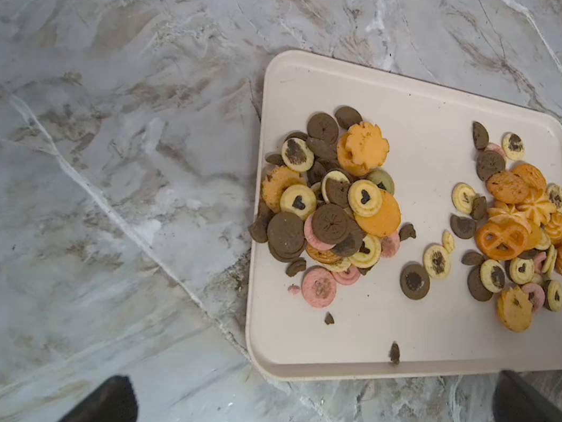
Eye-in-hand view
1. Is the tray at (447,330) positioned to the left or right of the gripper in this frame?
right
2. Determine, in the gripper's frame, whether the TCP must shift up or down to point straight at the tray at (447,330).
Move down.
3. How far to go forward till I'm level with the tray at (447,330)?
Around 186 millimeters to go.
